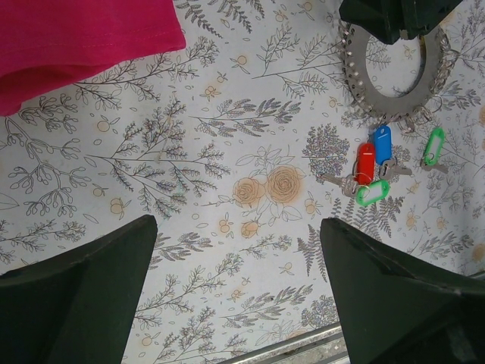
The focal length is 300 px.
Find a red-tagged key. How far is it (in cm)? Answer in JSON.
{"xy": [366, 155], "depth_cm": 32.8}
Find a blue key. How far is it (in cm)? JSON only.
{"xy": [381, 138], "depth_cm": 32.9}
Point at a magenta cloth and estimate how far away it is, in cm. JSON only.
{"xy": [56, 42], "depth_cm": 19.4}
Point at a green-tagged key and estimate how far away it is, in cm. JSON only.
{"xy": [369, 193], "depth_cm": 34.0}
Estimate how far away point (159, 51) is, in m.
0.237
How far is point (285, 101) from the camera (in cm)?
29.1
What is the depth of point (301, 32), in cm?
28.6
